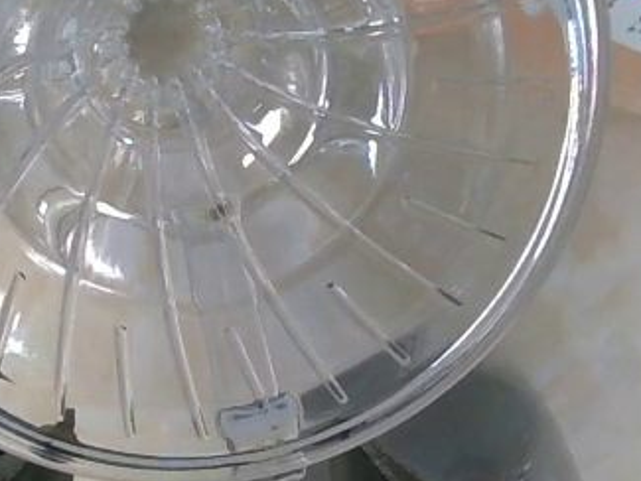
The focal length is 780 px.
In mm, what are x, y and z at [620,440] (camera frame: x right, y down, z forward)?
(102, 69, 272)

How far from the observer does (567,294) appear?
0.769ft

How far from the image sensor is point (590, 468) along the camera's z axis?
27.6 cm

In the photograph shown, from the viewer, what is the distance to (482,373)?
24.1 cm

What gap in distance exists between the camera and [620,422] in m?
0.267

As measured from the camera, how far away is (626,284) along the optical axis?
0.781 feet

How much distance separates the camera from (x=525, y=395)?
0.250m

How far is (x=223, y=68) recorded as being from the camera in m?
0.162

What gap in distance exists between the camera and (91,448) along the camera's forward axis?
11.7cm

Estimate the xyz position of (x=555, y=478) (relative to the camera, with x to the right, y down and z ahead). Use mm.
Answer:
(77, 79, 259)

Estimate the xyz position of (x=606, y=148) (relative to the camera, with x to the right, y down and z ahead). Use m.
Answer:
(0.073, -0.023, 0.214)

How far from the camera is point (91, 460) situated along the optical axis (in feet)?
0.377
